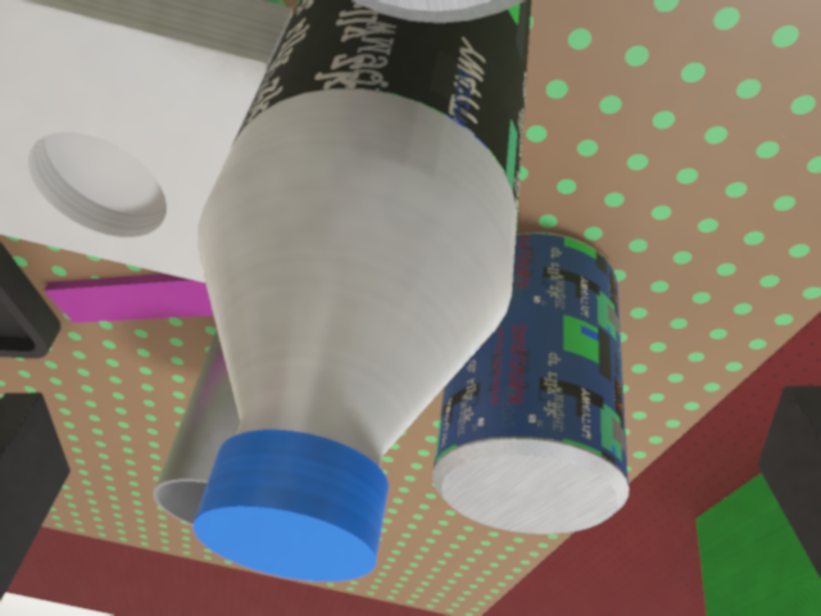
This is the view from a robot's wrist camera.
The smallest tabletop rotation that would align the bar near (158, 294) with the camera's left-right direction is 14 deg.
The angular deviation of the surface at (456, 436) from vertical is 0 deg.
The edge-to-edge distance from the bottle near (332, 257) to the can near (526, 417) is 8 centimetres.
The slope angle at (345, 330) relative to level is 62 deg.
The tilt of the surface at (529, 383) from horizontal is 90 deg.
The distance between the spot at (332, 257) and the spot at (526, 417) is 15 centimetres.
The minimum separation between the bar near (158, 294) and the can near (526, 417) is 12 centimetres.
